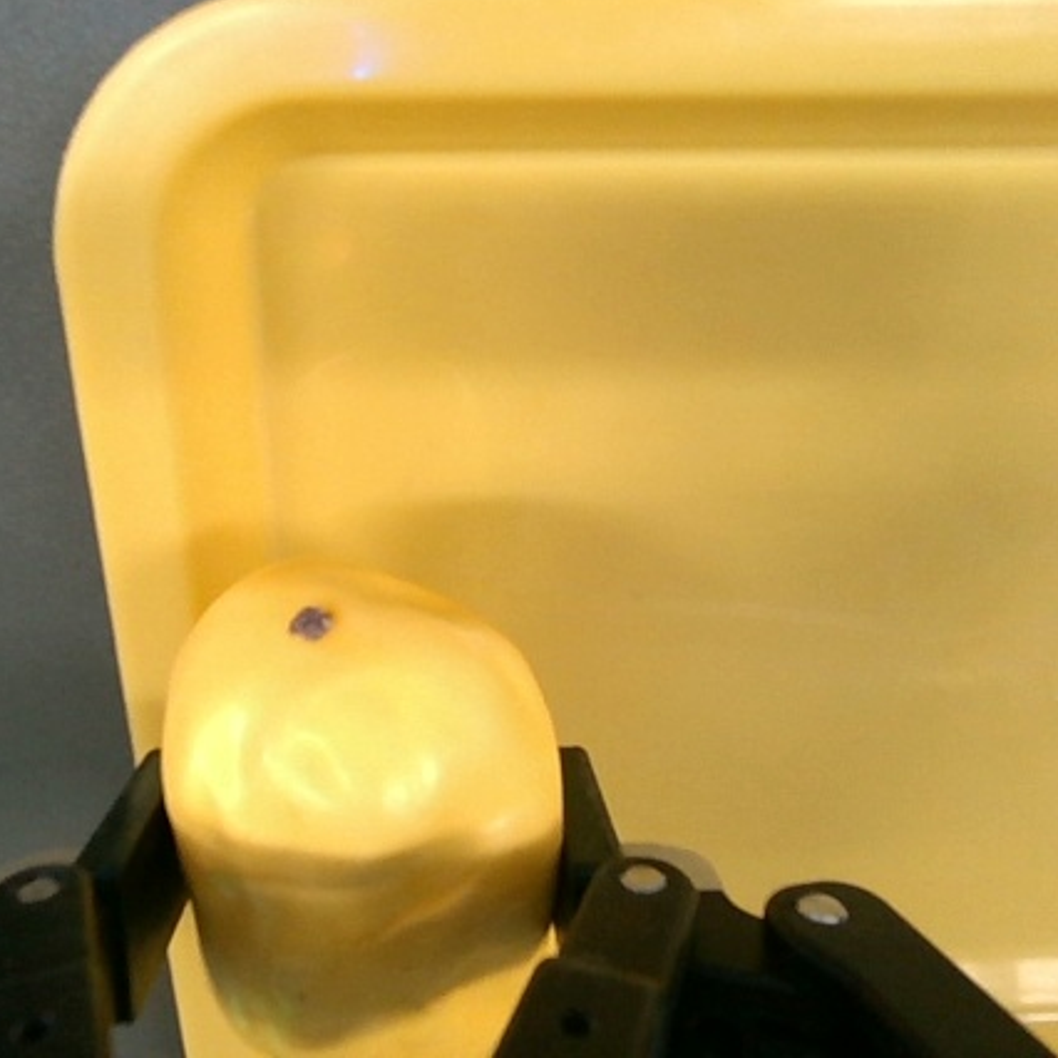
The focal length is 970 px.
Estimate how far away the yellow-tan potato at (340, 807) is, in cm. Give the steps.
Physical size: about 5.2 cm
Endpoints: (171, 814), (563, 798)
Apparent size = sqrt((563 - 171)^2 + (814 - 798)^2) = 392 px
Depth = focal length * physical size / apparent size = 970 * 5.2 / 392 = 12.9 cm
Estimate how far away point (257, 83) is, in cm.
13.6
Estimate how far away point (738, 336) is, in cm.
17.4
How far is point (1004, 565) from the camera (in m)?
0.19
